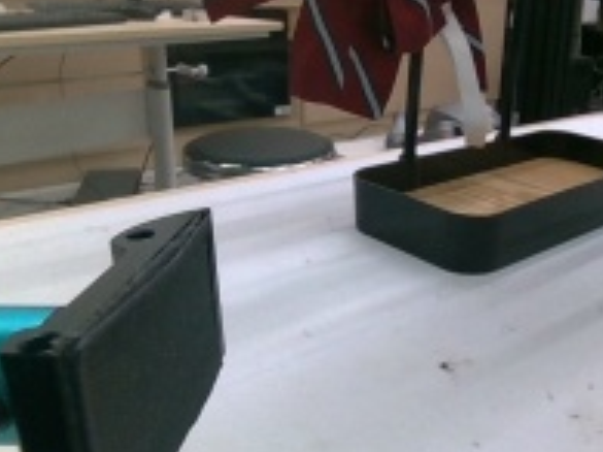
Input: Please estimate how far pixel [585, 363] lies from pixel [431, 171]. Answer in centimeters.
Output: Approx. 19.4 centimeters.
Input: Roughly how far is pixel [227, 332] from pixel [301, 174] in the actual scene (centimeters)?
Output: Approx. 21.6 centimeters.
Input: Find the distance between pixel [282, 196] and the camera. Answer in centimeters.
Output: Approx. 43.0 centimeters.
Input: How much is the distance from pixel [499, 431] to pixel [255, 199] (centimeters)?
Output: Approx. 25.2 centimeters.
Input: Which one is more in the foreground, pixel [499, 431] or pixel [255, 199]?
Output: Pixel [499, 431].
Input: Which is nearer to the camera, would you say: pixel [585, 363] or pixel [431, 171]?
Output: Pixel [585, 363].
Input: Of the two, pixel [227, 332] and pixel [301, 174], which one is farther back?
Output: Pixel [301, 174].
